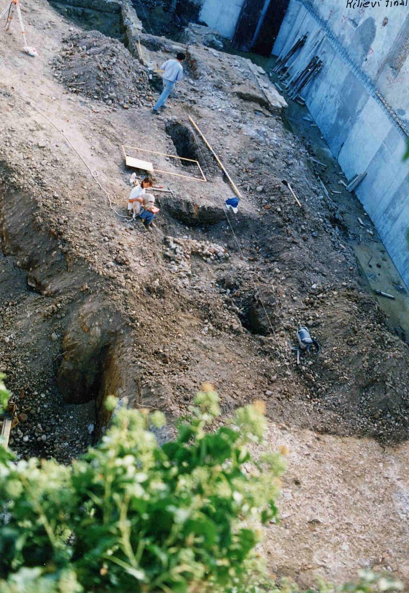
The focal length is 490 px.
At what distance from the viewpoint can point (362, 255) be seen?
11773 millimetres

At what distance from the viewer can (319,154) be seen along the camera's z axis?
15.2 meters

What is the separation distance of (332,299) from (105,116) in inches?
253

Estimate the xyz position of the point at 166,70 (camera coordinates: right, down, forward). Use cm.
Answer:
(-88, -531, 1151)

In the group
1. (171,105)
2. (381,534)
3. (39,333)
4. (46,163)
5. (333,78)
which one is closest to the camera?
(381,534)

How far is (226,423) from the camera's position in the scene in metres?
6.50

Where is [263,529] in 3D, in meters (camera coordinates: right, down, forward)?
(0.68, 2.68, 5.64)

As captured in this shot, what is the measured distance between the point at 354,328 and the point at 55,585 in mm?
6742

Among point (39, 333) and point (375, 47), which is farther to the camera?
point (375, 47)

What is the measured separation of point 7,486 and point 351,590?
219cm

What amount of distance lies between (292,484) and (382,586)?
3.57 meters

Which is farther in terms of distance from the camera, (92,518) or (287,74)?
(287,74)

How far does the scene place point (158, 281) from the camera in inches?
307

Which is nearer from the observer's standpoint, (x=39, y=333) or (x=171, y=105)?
(x=39, y=333)

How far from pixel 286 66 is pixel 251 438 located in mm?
18439

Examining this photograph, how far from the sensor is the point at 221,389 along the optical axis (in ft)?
22.6

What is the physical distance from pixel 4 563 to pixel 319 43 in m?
18.4

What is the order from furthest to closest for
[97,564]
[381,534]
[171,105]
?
[171,105] > [381,534] > [97,564]

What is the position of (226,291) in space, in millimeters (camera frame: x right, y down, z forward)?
(387, -85, 8727)

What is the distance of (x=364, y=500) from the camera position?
645 cm

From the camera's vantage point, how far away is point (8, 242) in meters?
8.18

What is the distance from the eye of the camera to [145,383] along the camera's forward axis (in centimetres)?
657

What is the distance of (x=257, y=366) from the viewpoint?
7660 millimetres
